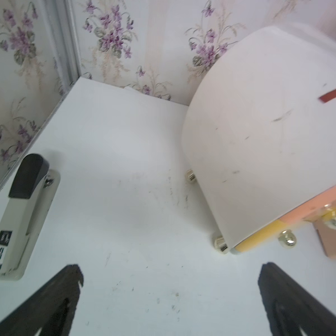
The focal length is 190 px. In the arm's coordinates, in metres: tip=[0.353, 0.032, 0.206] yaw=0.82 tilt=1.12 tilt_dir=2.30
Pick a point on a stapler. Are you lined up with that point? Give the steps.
Stapler: pixel (22, 221)
Where the gripper would land if lowered straight down: (143, 300)
Error right in the image ≈ -0.161 m
Error up in the image ≈ 0.073 m
Image right, in the arm's axes = (cos(yaw), sin(yaw)) = (cos(0.82), sin(0.82)) = (0.682, 0.731)
Image up, in the arm's axes = (-sin(yaw), cos(yaw)) = (-0.731, 0.682)
Move = error right × image right + error up × image up = -0.161 × (0.682, 0.731) + 0.073 × (-0.731, 0.682) = (-0.163, -0.068) m
Target = tip + move = (0.353, 0.032) + (-0.163, -0.068) = (0.190, -0.036) m
Distance to move = √((-0.163)² + (-0.068)²) = 0.177 m
Lined up (within 0.02 m)? 0.177 ≥ 0.02, so no
